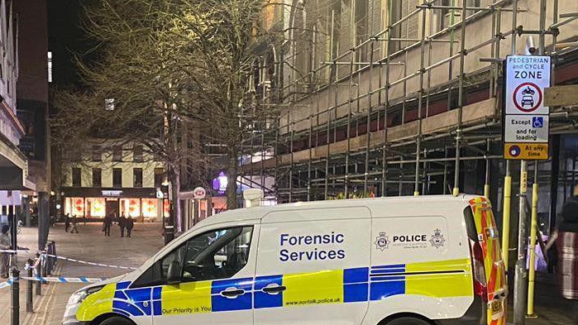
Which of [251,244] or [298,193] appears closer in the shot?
[251,244]

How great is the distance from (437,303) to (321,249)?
4.23 ft

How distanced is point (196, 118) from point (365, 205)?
48.3 ft

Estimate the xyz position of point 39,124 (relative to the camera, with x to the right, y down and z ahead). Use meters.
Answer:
(-16.92, -2.59, 50.74)

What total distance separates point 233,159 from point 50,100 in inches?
1959

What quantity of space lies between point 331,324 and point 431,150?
6.80 meters

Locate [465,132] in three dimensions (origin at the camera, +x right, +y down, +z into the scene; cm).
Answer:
(284, -47, 1292)

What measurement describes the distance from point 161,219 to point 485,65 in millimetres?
63703

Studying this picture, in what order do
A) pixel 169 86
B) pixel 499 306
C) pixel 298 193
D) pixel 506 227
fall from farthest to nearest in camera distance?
pixel 298 193 > pixel 169 86 > pixel 506 227 > pixel 499 306

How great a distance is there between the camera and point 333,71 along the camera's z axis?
65.3 feet

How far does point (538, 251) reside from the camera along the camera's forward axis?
12863 millimetres

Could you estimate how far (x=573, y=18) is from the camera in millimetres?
11269

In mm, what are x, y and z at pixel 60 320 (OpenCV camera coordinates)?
(-4223, 2920, 13735)

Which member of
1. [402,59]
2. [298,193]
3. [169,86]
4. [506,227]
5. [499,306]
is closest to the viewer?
[499,306]

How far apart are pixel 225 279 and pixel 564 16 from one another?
22.3 ft

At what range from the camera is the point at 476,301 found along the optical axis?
25.9 ft

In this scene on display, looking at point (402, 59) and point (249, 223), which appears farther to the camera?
point (402, 59)

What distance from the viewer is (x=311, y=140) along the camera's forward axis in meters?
19.5

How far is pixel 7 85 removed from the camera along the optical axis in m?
31.8

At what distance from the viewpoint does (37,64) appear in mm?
49497

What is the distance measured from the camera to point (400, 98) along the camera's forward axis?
713 inches

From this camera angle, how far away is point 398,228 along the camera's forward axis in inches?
320

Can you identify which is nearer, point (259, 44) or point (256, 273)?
point (256, 273)
